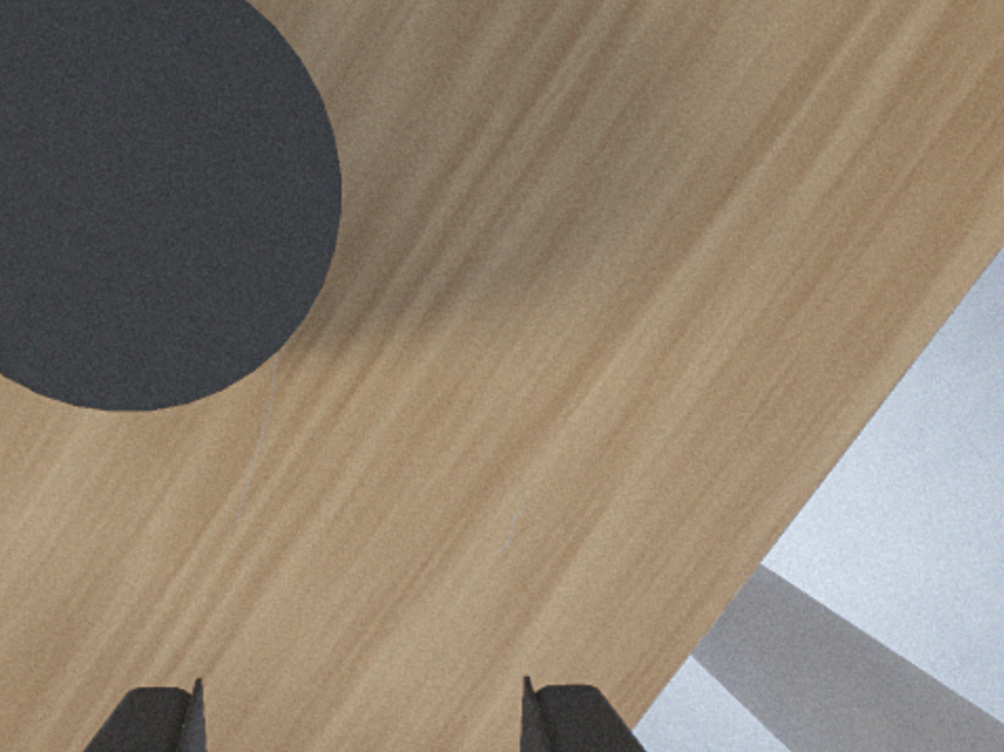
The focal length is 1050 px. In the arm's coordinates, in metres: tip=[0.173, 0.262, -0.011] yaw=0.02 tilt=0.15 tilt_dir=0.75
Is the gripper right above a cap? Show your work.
Cap: at (114, 187)
Spot straight below the gripper: (315, 549)
Offset right in the image ≈ -0.026 m
Offset up in the image ≈ 0.058 m
Image right, in the arm's axes = (cos(yaw), sin(yaw)) = (cos(0.02), sin(0.02)) = (1.000, 0.020)
Image up, in the arm's axes = (-sin(yaw), cos(yaw)) = (-0.020, 1.000)
Move = offset right * image right + offset up * image up = -0.026 * (1.000, 0.020) + 0.058 * (-0.020, 1.000) = (-0.027, 0.057) m
Goal = tip + move = (0.173, 0.262) + (-0.027, 0.057) = (0.146, 0.319) m
Length of the move = sqrt((-0.027)^2 + 0.057^2) = 0.063 m
Lined up (within 0.02 m)? 0.063 >= 0.02, so no
